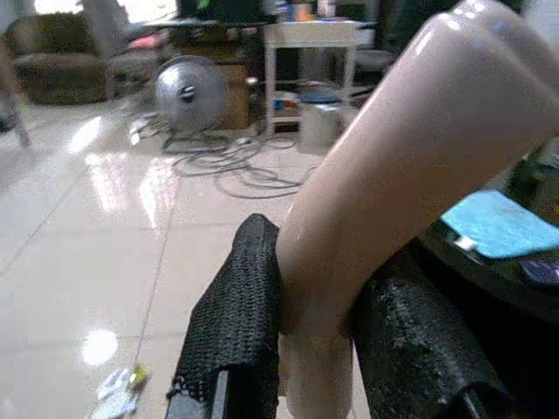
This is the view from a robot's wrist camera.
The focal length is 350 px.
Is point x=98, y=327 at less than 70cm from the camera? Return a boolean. false
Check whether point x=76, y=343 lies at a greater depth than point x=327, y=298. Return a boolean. true
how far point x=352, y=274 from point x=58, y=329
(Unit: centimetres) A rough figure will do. 112
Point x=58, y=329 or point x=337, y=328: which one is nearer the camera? point x=337, y=328
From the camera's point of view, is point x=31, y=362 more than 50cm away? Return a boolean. true
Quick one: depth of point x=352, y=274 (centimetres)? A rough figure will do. 7
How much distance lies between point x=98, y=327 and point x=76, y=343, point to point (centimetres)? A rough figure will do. 6
